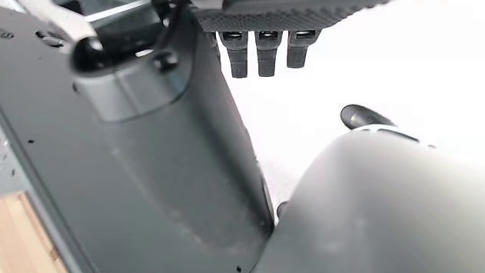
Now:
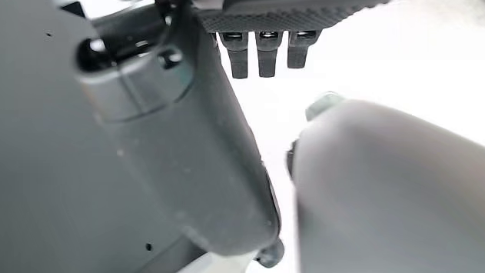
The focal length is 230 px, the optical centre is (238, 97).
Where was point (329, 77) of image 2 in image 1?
[323, 70]
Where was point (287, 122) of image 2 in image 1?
[306, 117]
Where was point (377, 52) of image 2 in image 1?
[352, 36]
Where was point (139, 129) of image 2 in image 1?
on the gripper
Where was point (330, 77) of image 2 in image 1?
[323, 69]
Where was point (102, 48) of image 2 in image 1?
on the gripper
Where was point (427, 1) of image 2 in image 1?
out of view
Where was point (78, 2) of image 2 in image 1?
on the gripper
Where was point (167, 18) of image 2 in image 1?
on the gripper
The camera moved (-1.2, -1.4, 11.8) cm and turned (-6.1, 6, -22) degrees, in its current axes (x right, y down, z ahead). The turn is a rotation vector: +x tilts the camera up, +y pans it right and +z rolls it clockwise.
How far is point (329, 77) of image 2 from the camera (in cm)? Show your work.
In image 1: (323, 70)
Lens distortion: small
With the camera's turn undone = (323, 70) rotated by (6.1, -6, 22) degrees = (306, 76)
Parallax in x = 306 - 329 = -23 px
Pixels from centre = 306 - 238 = 68 px
Depth = (focal length * move right - pixels from centre * move ahead) / parallax = (230 * (-1.2) - 68 * 11.8) / (-23) = (-276 - 802.4) / (-23) = -1078.4 / (-23) = 46.9 cm
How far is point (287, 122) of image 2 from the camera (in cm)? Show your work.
In image 1: (306, 117)
Lens distortion: small
With the camera's turn undone = (306, 117) rotated by (6.1, -6, 22) degrees = (273, 112)
Parallax in x = 273 - 287 = -14 px
Pixels from centre = 273 - 238 = 35 px
Depth = (focal length * move right - pixels from centre * move ahead) / parallax = (230 * (-1.2) - 35 * 11.8) / (-14) = (-276 - 413) / (-14) = -689 / (-14) = 49.2 cm
